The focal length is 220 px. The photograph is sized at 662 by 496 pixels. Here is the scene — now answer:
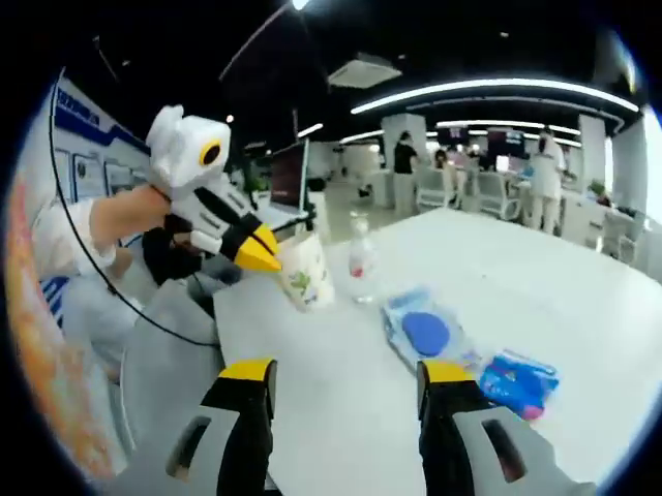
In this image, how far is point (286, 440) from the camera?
8.18 inches

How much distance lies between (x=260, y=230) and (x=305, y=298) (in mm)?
89

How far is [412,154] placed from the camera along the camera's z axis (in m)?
3.044

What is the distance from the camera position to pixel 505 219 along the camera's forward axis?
2.141 m

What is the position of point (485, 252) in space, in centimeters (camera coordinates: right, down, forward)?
(46.1, -1.9, 59.8)

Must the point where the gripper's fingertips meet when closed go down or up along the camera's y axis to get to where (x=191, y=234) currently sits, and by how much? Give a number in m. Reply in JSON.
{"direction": "up", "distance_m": 0.078}

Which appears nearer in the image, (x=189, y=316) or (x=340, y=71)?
(x=189, y=316)

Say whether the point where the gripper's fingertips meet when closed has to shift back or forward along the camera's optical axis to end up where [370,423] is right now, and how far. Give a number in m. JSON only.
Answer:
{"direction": "forward", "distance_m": 0.099}

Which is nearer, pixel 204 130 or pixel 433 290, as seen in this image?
pixel 204 130

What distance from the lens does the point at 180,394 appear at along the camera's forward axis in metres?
0.227

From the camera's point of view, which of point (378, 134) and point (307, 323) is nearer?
point (307, 323)

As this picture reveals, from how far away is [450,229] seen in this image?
0.808 meters

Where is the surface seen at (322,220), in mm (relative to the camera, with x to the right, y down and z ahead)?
(-197, -368, 2091)

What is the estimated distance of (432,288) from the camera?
1.581ft

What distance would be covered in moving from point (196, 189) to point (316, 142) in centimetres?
571.5

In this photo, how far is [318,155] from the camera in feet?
16.822

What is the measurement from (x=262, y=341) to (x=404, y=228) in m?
0.708

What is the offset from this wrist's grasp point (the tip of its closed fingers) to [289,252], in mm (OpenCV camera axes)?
(-66, -61, 90)

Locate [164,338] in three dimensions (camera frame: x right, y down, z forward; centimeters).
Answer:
(-31.5, 14.2, 27.4)

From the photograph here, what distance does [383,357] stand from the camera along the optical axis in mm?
331

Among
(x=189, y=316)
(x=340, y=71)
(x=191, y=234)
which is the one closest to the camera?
(x=191, y=234)

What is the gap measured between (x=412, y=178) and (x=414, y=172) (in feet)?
0.438

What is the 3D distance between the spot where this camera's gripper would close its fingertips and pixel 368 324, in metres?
0.292

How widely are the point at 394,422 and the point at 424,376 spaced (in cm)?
21.2

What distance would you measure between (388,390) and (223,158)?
35.8cm

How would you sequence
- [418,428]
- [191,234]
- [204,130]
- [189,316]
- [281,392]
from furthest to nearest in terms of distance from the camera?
[189,316] → [281,392] → [418,428] → [191,234] → [204,130]

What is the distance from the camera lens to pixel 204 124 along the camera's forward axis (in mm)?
139
